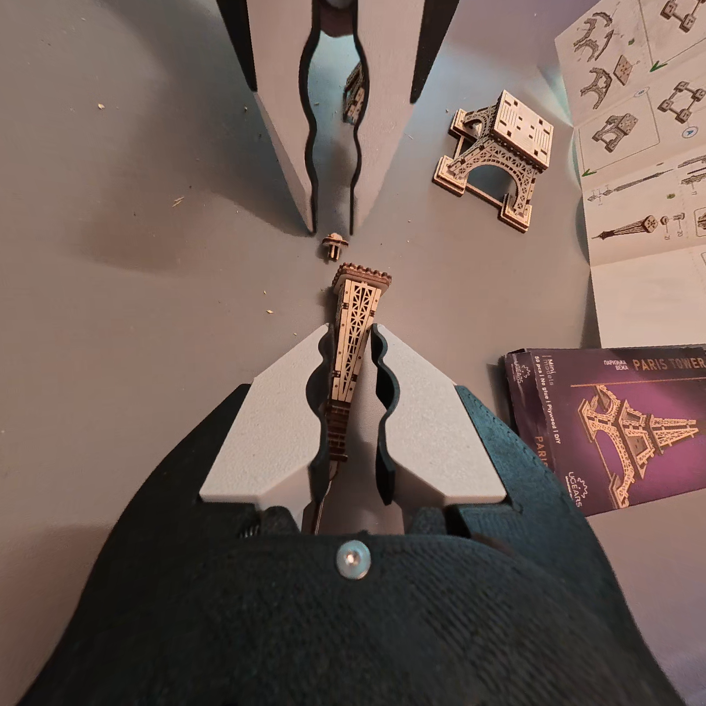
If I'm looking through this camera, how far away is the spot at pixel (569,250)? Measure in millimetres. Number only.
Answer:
242
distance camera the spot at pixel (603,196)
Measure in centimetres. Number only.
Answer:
25.0
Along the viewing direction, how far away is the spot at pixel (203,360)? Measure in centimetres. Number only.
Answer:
14.0
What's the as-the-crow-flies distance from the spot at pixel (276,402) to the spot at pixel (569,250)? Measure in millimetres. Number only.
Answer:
271
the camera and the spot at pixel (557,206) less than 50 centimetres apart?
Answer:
Yes.
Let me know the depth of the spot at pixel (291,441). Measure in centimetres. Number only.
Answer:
7.5
